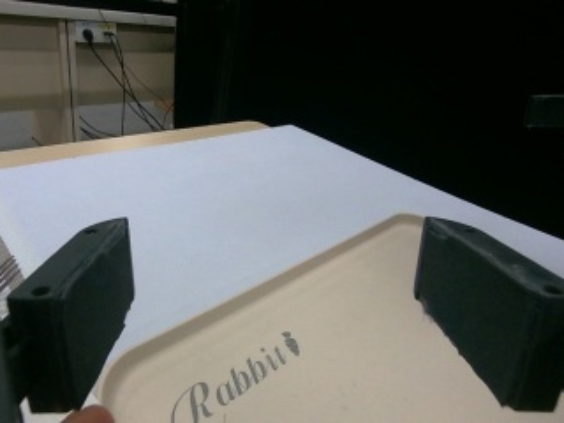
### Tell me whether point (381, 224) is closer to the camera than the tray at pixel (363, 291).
no

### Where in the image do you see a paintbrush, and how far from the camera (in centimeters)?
paintbrush not visible

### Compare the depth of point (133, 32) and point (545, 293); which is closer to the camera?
point (545, 293)

